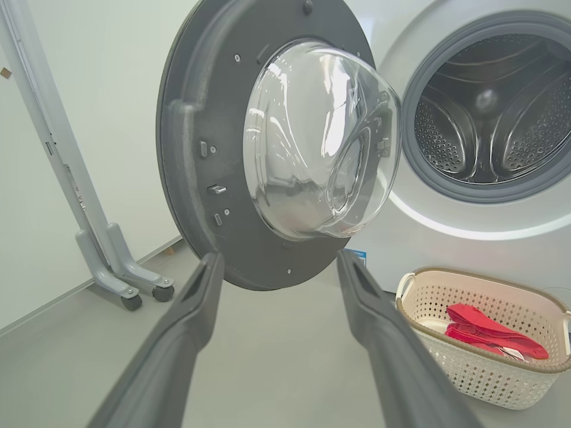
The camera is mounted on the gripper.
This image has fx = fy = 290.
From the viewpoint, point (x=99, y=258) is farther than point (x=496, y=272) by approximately 5.9 inches.
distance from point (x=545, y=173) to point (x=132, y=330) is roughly 35.7 inches
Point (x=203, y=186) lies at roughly 12.7 inches from the camera.
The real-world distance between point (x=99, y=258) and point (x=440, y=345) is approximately 34.8 inches.
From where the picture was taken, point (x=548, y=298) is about 22.5 inches away.
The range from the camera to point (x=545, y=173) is 21.6 inches.
